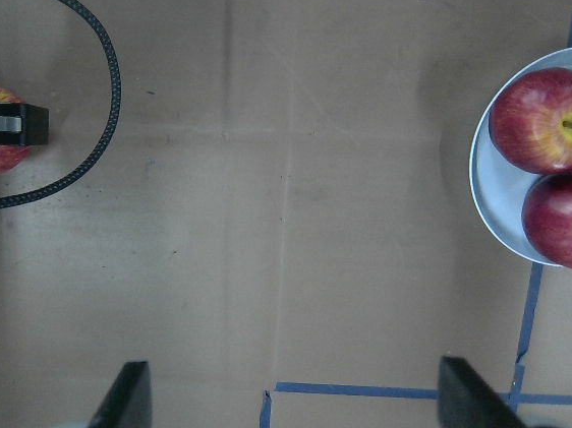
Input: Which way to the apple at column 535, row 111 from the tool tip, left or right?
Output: I'm going with right.
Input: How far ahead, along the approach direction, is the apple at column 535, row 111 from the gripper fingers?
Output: The apple at column 535, row 111: 184 millimetres.
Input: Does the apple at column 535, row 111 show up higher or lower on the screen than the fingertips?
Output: In the shot, the apple at column 535, row 111 appears higher than the fingertips.
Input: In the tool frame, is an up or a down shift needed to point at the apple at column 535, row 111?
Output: Go up.
